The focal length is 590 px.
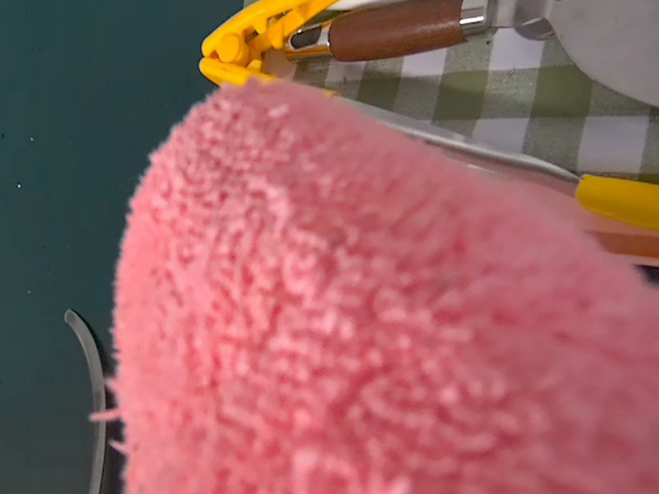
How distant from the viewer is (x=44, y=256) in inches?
18.94

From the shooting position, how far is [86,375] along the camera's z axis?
0.421 meters

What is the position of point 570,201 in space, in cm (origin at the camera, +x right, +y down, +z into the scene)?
(10.3, -1.7, 27.5)

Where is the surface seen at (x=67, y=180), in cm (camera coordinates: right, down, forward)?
(-22.6, -5.2, 48.9)

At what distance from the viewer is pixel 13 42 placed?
591 millimetres

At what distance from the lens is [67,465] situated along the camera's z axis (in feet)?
1.342

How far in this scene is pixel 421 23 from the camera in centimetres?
31.2

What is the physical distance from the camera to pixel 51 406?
0.432 meters

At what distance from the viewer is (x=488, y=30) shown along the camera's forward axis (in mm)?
301

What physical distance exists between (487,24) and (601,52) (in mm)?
55

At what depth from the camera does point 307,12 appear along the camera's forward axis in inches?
14.02

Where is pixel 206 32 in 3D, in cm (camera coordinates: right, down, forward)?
(-9.4, -14.6, 44.3)

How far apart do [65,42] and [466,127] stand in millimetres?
407

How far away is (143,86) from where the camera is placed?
46.6 cm
